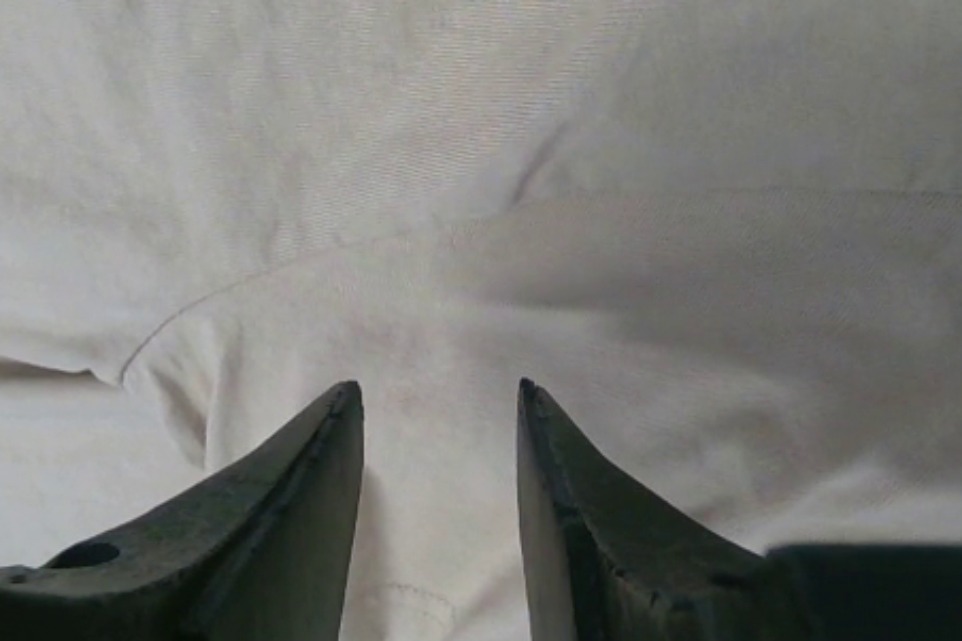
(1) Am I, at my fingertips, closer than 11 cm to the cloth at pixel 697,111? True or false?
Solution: True
